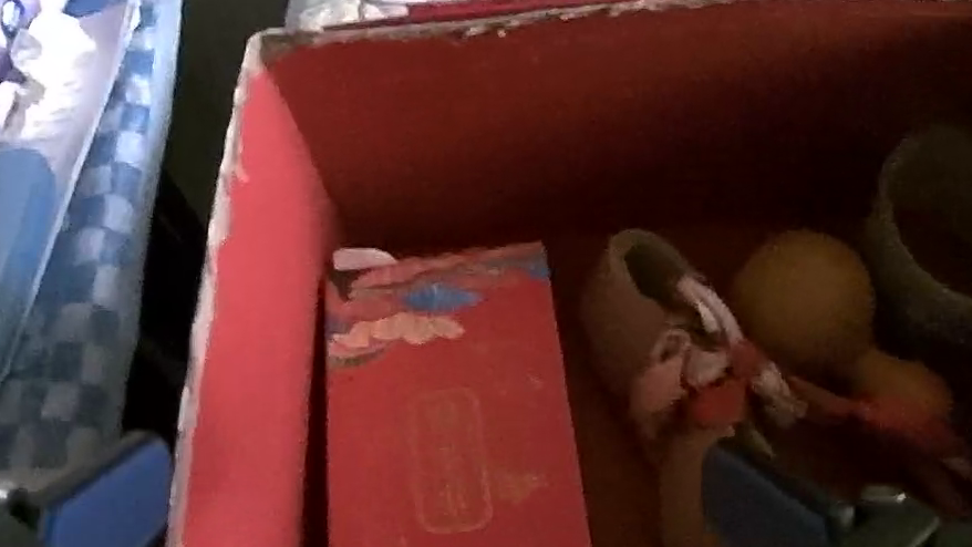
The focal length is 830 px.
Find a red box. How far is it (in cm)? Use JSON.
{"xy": [457, 533], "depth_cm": 24.7}
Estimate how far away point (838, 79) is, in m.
0.266
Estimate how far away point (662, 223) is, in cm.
34.0
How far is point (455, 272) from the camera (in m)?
0.300
